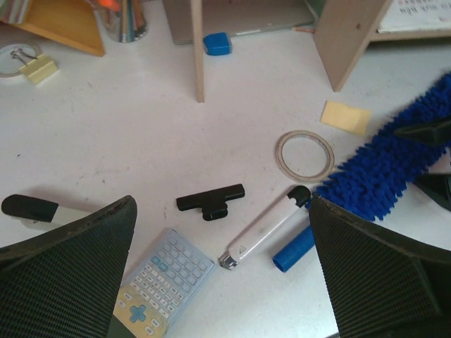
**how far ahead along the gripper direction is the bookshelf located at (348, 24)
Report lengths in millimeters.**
379 millimeters

